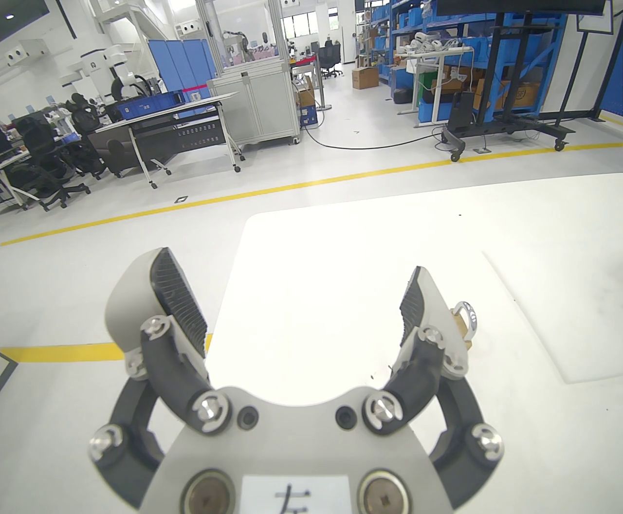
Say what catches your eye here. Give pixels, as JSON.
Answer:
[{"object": "little brass padlock", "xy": [464, 322]}]

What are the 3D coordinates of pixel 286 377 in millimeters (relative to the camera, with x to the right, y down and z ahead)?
(-18, 137, 266)

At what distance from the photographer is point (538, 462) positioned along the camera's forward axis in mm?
176

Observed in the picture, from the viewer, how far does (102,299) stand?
60.63 inches

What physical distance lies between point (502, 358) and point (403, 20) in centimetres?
636.4

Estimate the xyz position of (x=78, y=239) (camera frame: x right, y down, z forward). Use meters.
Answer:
(-2.289, -0.189, 2.250)

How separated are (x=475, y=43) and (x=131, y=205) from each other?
412.7 centimetres

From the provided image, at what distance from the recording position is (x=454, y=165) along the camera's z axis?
202.9 centimetres

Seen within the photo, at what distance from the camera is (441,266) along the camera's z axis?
13.35 inches

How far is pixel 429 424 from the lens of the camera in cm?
17.9

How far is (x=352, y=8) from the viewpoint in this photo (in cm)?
570.7

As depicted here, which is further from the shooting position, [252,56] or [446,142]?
[252,56]

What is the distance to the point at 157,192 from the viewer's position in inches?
106.06

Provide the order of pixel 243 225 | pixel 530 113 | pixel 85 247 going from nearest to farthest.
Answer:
pixel 243 225, pixel 85 247, pixel 530 113

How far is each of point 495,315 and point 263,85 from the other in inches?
130.30

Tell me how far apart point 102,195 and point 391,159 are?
12.028 ft

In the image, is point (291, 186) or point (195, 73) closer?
point (291, 186)

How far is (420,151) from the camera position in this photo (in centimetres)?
232.8
